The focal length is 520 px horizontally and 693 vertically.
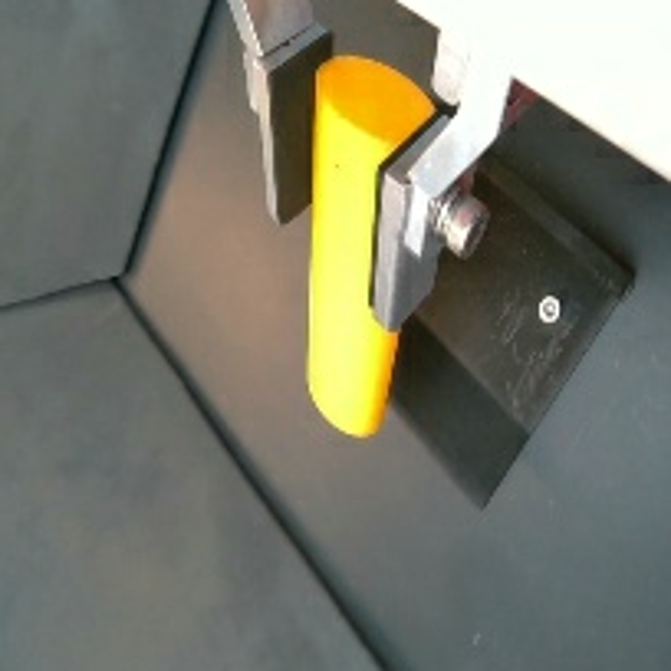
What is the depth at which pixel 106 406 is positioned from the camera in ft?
1.260

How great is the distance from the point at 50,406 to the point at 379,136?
1.169ft

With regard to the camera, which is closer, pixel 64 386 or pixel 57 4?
pixel 57 4

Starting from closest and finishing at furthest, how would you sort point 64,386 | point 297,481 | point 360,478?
point 360,478
point 297,481
point 64,386

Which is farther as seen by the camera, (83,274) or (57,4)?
(83,274)

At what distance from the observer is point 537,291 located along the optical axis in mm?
258

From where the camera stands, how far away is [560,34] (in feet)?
0.200

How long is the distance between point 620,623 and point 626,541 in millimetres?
33

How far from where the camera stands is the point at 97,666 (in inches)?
12.61

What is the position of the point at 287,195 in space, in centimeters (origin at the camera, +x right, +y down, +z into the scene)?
(-1.4, -3.0, 14.7)

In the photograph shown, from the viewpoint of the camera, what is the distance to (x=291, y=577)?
1.109 feet

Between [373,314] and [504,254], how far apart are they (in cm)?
14.9

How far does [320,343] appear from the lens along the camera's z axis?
0.172m

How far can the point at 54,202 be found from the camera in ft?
1.260

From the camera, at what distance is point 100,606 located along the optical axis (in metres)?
0.333

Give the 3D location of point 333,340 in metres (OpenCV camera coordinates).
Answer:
(-0.001, 0.001, 0.165)

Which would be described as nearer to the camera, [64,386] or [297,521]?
[297,521]

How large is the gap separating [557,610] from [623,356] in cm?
10.7

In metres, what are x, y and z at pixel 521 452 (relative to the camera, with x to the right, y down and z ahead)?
(0.095, 0.045, 0.263)

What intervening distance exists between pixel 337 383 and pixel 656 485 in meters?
0.173

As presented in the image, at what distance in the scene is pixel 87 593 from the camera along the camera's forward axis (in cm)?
33.6

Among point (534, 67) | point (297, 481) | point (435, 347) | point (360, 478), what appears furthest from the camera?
point (297, 481)

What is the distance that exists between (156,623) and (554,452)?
257 mm
